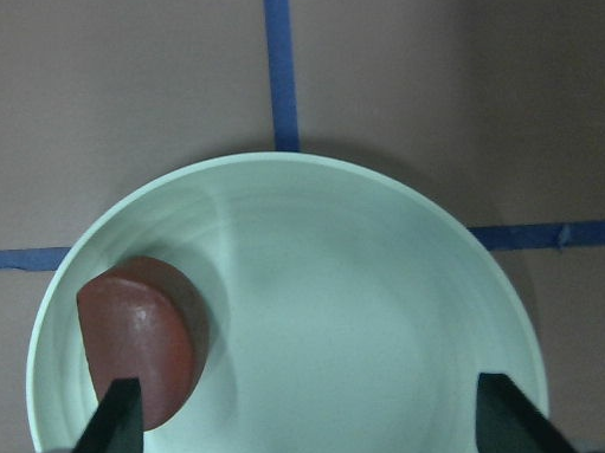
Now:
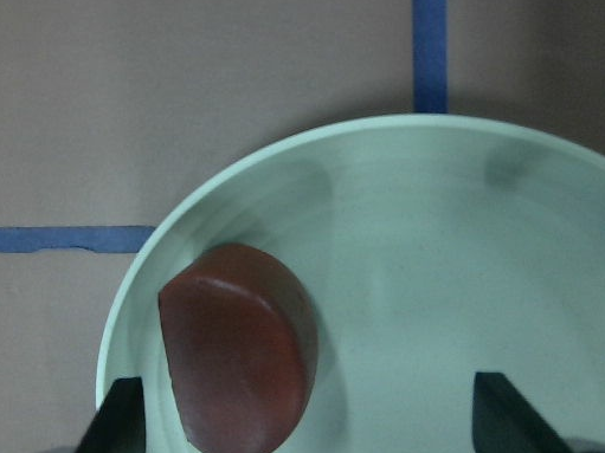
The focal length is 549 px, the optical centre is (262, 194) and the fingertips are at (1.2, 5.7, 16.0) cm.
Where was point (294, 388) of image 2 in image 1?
[187, 363]
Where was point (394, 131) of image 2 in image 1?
[259, 165]
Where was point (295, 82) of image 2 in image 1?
[185, 129]
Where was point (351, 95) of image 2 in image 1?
[227, 138]
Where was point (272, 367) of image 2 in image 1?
[169, 347]
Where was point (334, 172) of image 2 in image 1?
[216, 196]
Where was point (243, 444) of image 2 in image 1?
[149, 412]
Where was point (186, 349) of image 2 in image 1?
[100, 338]
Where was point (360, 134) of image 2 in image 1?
[229, 166]
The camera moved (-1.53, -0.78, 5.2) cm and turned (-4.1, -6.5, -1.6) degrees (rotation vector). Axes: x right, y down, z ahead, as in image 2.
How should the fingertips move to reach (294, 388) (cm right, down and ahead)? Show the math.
In image 1: (187, 363)
Lens distortion: small
With the camera's turn undone = (187, 363) rotated by (4.1, 6.5, 1.6) degrees = (247, 318)
Disparity in y = 318 - 388 = -70 px
Pixels from centre = 318 - 194 = 124 px
Depth = (focal length · move down - pixels from centre · move ahead) / disparity = (549 · (-0.78) - 124 · 5.2) / (-70) = (-428.22 - 644.8) / (-70) = -1073.02 / (-70) = 15.3 cm
Right of the camera = (x - centre x) · depth / focal length = (294 - 262) · 15.3 / 549 = 0.9 cm
Down from the camera = (y - centre y) · depth / focal length = (388 - 194) · 15.3 / 549 = 5.4 cm
Offset = (right, down, depth) - fingertips = (0.9, 5.4, 15.3) - (1.2, 5.7, 16.0) = (-0.3, -0.3, -0.7) cm
Would the fingertips close on that exact spot? yes
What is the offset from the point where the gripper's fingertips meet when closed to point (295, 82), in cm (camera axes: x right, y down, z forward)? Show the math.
In image 1: (185, 129)
Lens distortion: small
With the camera's turn undone = (185, 129) rotated by (4.1, 6.5, 1.6) degrees = (250, 88)
Disparity in x = 250 - 295 = -45 px
Pixels from centre = 250 - 262 = -12 px
Depth = (focal length · move right - pixels from centre · move ahead) / disparity = (549 · (-1.53) - (-12) · 5.2) / (-45) = (-839.97 - (-62.4)) / (-45) = -777.57 / (-45) = 17.3 cm
Right of the camera = (x - centre x) · depth / focal length = (295 - 262) · 17.3 / 549 = 1.0 cm
Down from the camera = (y - centre y) · depth / focal length = (82 - 194) · 17.3 / 549 = -3.5 cm
Offset = (right, down, depth) - fingertips = (1.0, -3.5, 17.3) - (1.2, 5.7, 16.0) = (-0.2, -9.2, 1.3) cm
Would the fingertips close on that exact spot? no
